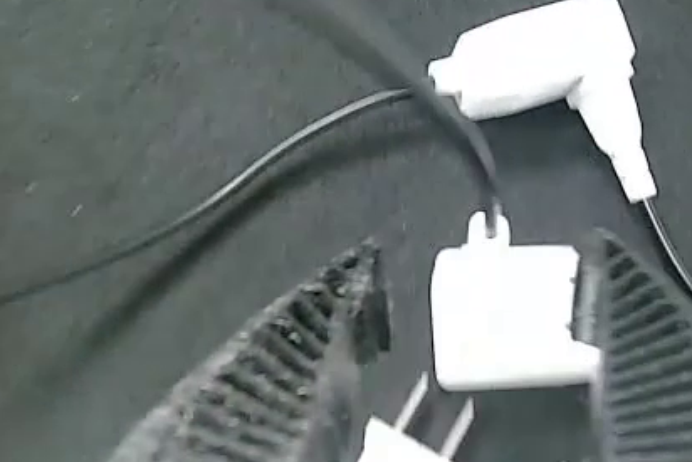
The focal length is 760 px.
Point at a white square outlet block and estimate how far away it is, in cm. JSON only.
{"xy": [506, 318], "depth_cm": 18.5}
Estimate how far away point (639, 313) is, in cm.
10.7
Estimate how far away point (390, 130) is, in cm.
22.5
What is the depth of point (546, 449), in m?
0.189
